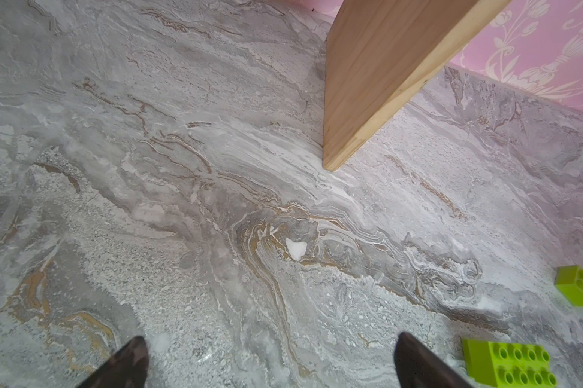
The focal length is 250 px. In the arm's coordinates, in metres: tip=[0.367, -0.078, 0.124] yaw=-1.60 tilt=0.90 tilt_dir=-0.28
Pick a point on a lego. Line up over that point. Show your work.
Lego: at (504, 365)
Spot straight below the gripper: (229, 330)
Error right in the image ≈ 0.224 m
Error up in the image ≈ -0.025 m
Image right, in the arm's axes = (cos(yaw), sin(yaw)) = (cos(-1.60), sin(-1.60)) = (-0.029, -1.000)
Image up, in the arm's axes = (-sin(yaw), cos(yaw)) = (1.000, -0.029)
Move = error right × image right + error up × image up = 0.224 × (-0.029, -1.000) + (-0.025) × (1.000, -0.029) = (-0.031, -0.223) m
New position = tip + move = (0.367, -0.078) + (-0.031, -0.223) = (0.336, -0.301) m
Length of the move = √((-0.031)² + (-0.223)²) = 0.225 m
Lined up to begin with (within 0.02 m)? 0.225 ≥ 0.02, so no
